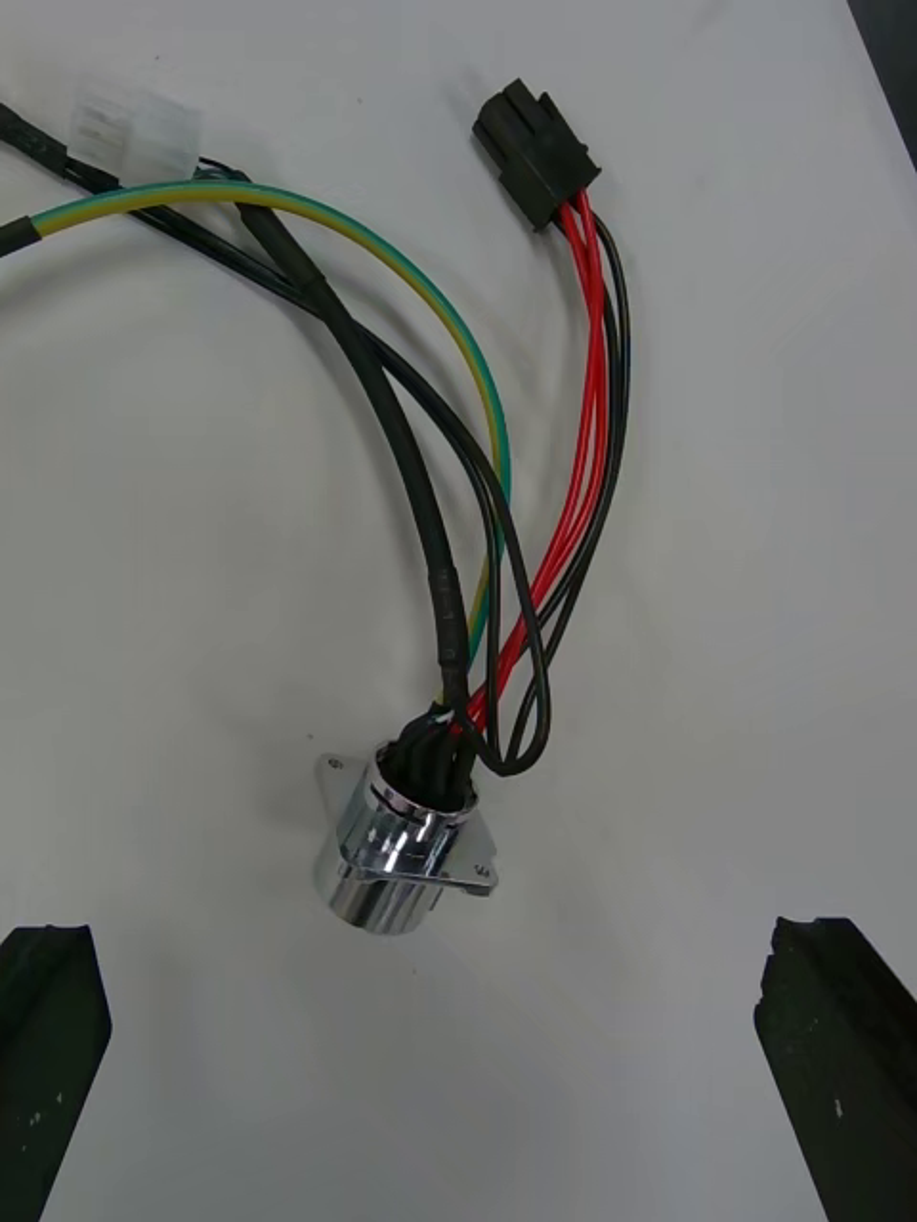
Determine whether the small black plug seen at (530, 157) is narrower than 3 centimeters. Yes or no?
yes
Give me a length estimate for the small black plug seen at (530, 157). [centimeters] Reply in plain English.
It's 2.5 centimeters long.
Can you tell how far the small black plug seen at (530, 157) is from the camera? [centimeters] Reply in plain English.
15.2 centimeters or so.
